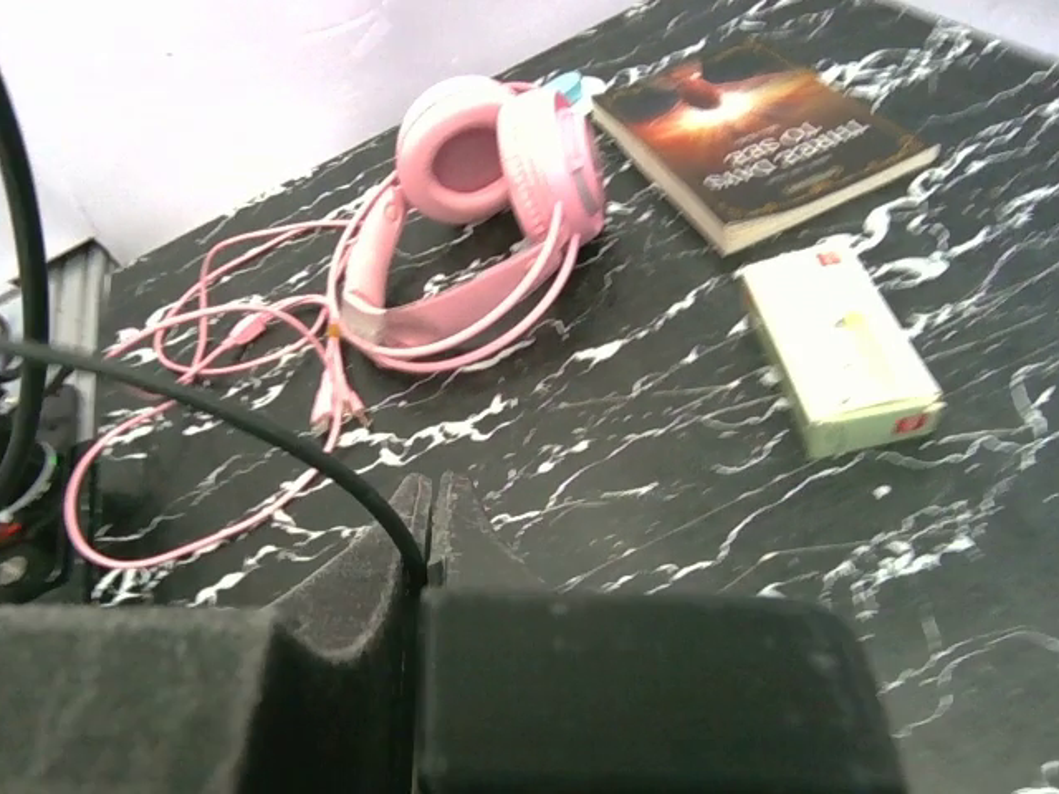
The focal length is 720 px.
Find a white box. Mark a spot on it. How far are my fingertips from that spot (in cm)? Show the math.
Where the fingertips would meet: pixel (434, 489), depth ≈ 14.9 cm
White box: pixel (859, 384), depth ≈ 32.6 cm
Forward = object depth − fingertip depth = 32.6 − 14.9 = 17.7 cm
Right of the fingertips ≈ 18.5 cm
Down from the fingertips ≈ -2.7 cm
Total distance = √(forward² + right² + down²) = √(17.7² + 18.5² + (-2.7)²) = 25.7 cm
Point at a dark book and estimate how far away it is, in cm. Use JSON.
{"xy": [761, 148], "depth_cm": 48.5}
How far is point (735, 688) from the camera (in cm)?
3.1
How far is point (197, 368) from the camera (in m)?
0.53
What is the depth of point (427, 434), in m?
0.44
